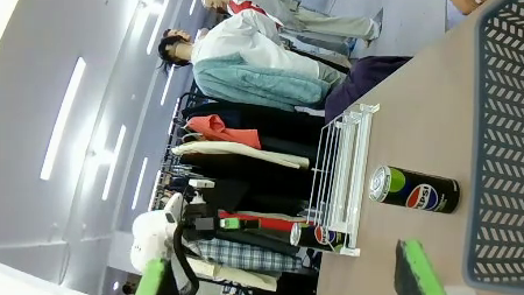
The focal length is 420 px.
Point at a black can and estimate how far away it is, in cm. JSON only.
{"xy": [413, 188], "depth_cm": 59.8}
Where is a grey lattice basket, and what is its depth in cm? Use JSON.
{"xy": [505, 174], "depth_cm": 42.0}
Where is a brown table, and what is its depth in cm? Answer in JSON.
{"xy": [434, 116], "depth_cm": 75.4}
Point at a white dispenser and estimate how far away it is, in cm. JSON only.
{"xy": [342, 162], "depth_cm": 116.5}
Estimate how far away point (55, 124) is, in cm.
312.1
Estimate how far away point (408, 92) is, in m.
0.89
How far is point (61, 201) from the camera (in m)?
3.37
